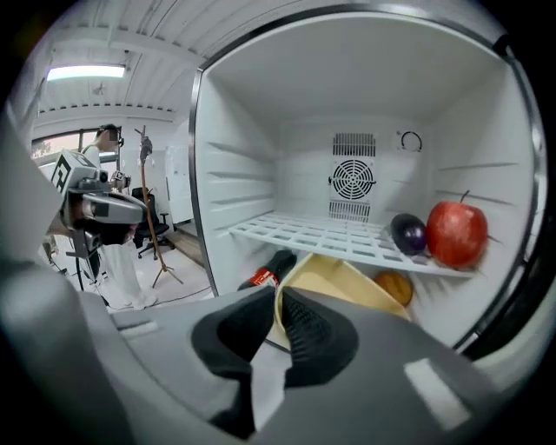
Say the depth of the shelf @ column 304, row 235.
Options: 17.9 cm | 11.7 cm
Answer: 17.9 cm
Along the viewing direction, how far away is the fridge @ column 235, row 157?
Options: 19.3 cm | 9.9 cm
Answer: 19.3 cm
Say the depth of the spot at pixel column 311, row 173.
Options: 28.5 cm | 13.1 cm | 19.3 cm
Answer: 28.5 cm
